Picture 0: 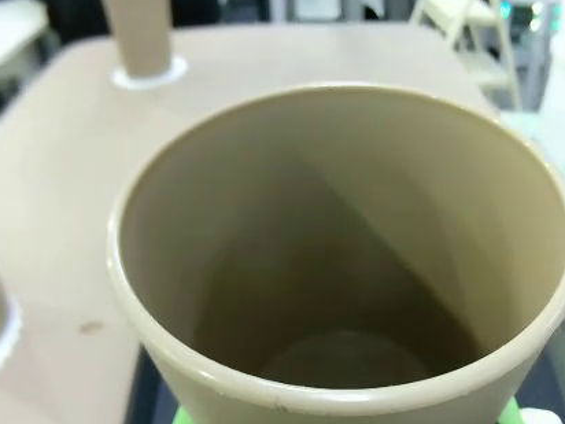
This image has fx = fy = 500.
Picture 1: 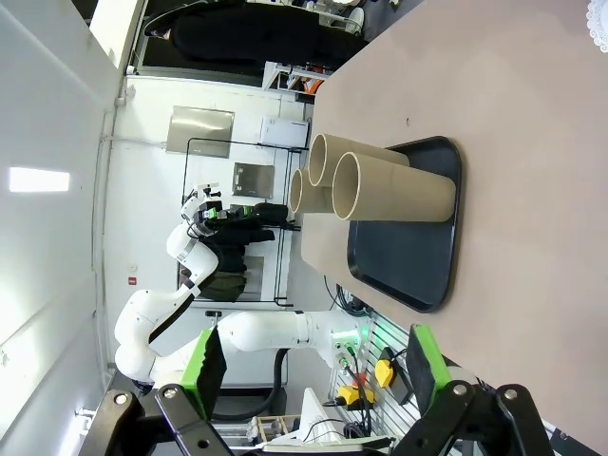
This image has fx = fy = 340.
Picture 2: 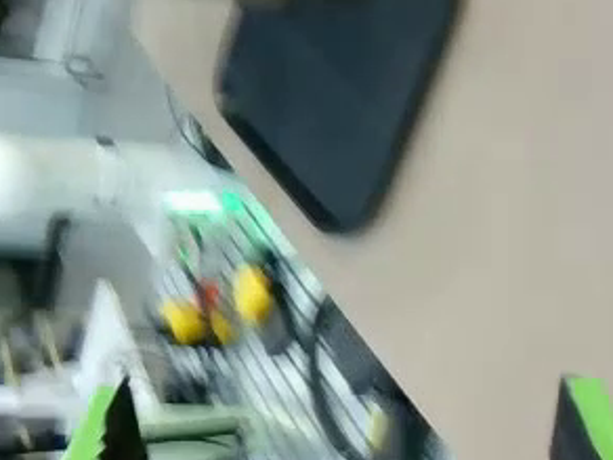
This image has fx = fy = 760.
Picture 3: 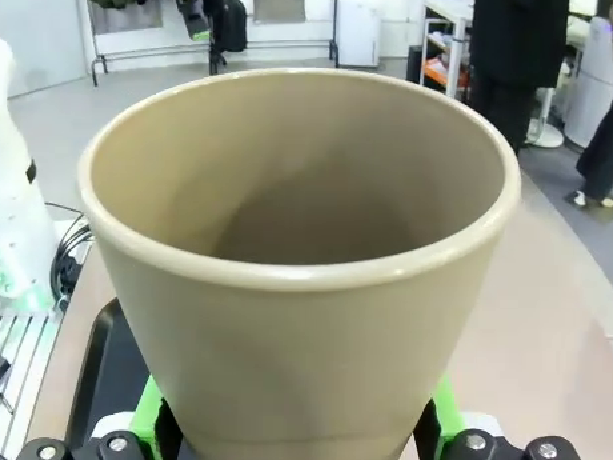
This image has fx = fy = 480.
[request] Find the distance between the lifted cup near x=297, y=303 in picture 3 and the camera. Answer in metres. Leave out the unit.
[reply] 0.059
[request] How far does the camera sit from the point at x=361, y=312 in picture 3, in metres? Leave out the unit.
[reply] 0.062
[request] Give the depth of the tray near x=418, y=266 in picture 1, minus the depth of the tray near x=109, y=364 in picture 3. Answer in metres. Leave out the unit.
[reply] 0.097
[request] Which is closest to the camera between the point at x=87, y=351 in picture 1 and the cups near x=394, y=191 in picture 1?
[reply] cups near x=394, y=191 in picture 1
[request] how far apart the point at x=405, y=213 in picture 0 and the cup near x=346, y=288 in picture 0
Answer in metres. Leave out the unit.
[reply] 0.033
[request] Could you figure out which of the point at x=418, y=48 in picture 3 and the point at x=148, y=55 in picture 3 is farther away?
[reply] point at x=148, y=55 in picture 3
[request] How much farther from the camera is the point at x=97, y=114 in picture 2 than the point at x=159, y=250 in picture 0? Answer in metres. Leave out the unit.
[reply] 4.237
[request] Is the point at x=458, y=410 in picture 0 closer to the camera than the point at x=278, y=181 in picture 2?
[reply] yes
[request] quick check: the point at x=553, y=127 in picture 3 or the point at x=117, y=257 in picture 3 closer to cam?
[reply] point at x=117, y=257 in picture 3
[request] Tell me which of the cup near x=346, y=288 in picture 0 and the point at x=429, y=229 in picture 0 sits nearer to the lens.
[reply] point at x=429, y=229 in picture 0
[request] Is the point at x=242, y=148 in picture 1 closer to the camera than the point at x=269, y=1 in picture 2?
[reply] no
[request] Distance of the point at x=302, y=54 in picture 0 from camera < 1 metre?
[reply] yes
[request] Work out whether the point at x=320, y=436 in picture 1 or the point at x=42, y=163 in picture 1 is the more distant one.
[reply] point at x=42, y=163 in picture 1
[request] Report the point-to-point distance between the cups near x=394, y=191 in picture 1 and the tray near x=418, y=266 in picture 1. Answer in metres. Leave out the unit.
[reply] 0.174
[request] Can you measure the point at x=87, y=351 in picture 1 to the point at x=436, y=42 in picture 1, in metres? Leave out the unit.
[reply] 4.284
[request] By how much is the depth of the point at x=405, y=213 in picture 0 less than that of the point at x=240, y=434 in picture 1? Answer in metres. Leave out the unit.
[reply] 3.180
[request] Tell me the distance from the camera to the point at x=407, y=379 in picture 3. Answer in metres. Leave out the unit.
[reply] 0.078
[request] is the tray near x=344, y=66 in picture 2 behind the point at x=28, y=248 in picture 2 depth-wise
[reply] no
